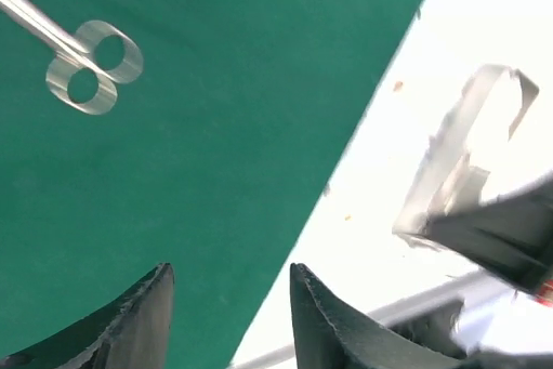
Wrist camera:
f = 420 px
In gripper-forward terms, how far away is the steel scissors at (74, 49) from the tips? about 12.1 cm
From the wrist camera, does the steel scissors at (74, 49) show up left or right of the gripper? left
